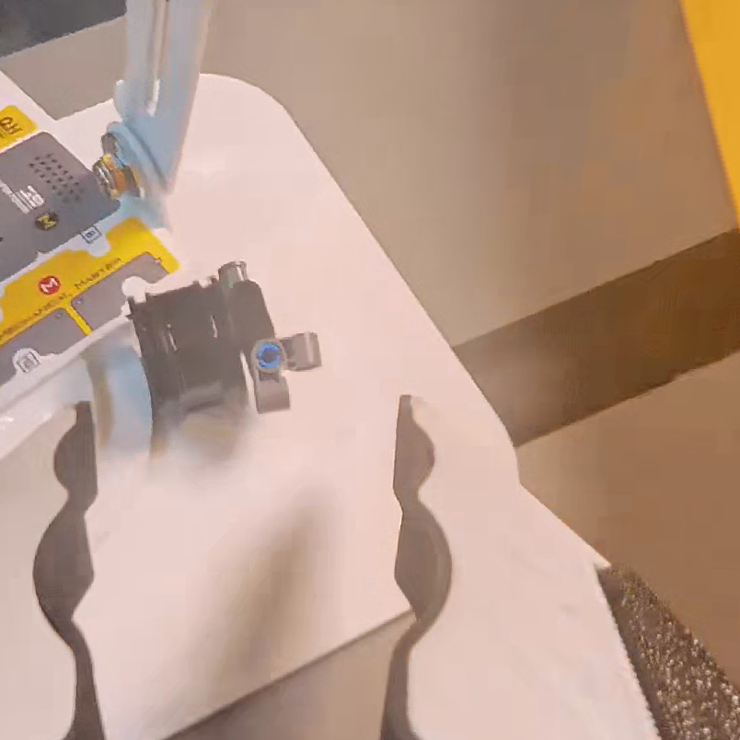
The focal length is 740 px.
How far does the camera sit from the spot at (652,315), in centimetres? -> approximately 21.0 cm
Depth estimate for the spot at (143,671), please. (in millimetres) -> approximately 147 mm
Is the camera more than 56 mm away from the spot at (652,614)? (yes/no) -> yes
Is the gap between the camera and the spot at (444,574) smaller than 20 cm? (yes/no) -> yes
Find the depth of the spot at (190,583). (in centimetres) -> approximately 15.8 cm
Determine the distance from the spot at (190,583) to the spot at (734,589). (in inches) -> approximately 4.8 in
